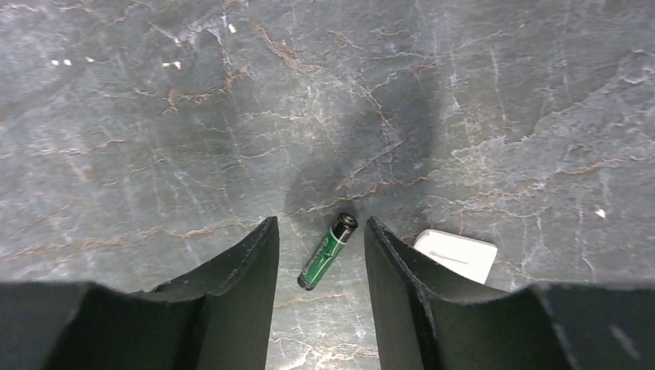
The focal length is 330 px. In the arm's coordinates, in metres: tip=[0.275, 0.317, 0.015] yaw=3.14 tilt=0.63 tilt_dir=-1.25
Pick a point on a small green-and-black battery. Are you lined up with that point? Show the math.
Small green-and-black battery: at (328, 251)
Where the gripper would land if lowered vertically: (326, 217)
Offset right in the image ~ 0.003 m
Offset up in the image ~ -0.015 m
Image right, in the arm's axes = (cos(yaw), sin(yaw)) = (cos(3.14), sin(3.14)) = (-1.000, 0.002)
Image up, in the arm's axes = (-sin(yaw), cos(yaw)) = (-0.002, -1.000)
Move = offset right * image right + offset up * image up = 0.003 * (-1.000, 0.002) + (-0.015) * (-0.002, -1.000) = (-0.003, 0.015) m
New position = tip + move = (0.275, 0.317) + (-0.003, 0.015) = (0.272, 0.332) m
Length of the move = sqrt((-0.003)**2 + 0.015**2) = 0.015 m
Lined up (within 0.02 m)? 0.015 < 0.02, so yes
